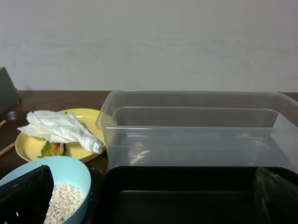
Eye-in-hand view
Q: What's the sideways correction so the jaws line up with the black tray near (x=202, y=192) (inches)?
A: right: 3.0 inches
